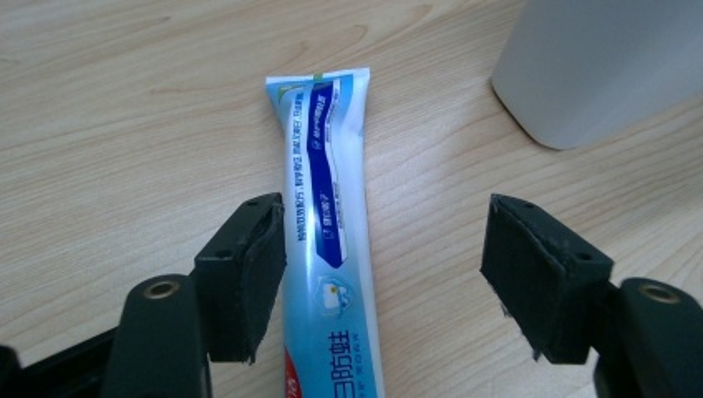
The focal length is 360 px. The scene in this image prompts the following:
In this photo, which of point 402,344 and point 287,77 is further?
point 287,77

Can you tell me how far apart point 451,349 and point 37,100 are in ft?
0.864

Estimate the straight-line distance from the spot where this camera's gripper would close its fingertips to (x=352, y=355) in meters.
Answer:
0.051

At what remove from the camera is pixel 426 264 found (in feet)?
0.574

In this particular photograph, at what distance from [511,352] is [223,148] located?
0.578ft

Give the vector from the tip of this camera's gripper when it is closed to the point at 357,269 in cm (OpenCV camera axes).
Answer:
(-0.7, 2.1, 3.4)

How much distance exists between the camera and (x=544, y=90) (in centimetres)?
17.9

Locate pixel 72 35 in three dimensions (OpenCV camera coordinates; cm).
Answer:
(-17.9, -10.5, 22.8)

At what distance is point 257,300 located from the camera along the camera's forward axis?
0.077 m

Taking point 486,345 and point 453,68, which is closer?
point 486,345

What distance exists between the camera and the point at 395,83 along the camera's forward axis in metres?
0.219

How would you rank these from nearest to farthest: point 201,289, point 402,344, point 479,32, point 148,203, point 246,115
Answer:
point 201,289
point 402,344
point 148,203
point 246,115
point 479,32

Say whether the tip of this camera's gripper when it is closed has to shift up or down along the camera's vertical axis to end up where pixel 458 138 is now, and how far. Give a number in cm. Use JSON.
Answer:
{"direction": "up", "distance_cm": 4.2}

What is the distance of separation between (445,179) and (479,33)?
0.114 metres

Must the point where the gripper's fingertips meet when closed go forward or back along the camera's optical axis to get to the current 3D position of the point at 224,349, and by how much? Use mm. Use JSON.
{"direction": "back", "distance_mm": 42}

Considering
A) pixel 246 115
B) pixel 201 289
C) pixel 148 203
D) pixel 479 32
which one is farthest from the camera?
pixel 479 32

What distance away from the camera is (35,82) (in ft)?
0.697

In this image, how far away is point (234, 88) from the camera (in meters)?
0.215

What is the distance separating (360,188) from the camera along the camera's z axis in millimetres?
175

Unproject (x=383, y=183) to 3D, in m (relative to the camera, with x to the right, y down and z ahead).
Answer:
(0.017, -0.009, 0.192)

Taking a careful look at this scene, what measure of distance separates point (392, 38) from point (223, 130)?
0.123 metres

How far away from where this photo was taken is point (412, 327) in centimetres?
16.3

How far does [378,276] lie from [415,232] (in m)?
0.029

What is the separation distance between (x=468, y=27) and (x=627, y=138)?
119 millimetres

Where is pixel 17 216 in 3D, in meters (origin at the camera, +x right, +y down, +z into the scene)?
(-0.168, 0.008, 0.179)

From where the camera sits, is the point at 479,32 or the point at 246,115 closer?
the point at 246,115

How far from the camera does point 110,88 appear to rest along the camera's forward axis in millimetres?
212
